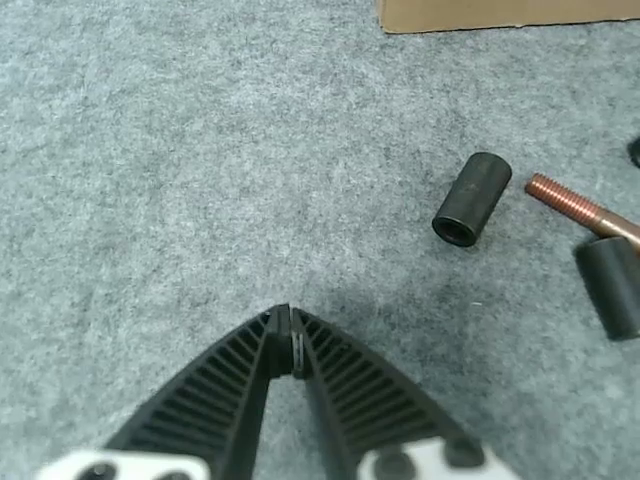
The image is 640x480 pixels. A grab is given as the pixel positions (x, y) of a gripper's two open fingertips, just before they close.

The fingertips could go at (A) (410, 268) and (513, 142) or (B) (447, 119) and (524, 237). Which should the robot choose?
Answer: A

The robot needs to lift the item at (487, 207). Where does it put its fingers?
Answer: [[422, 181], [517, 227]]

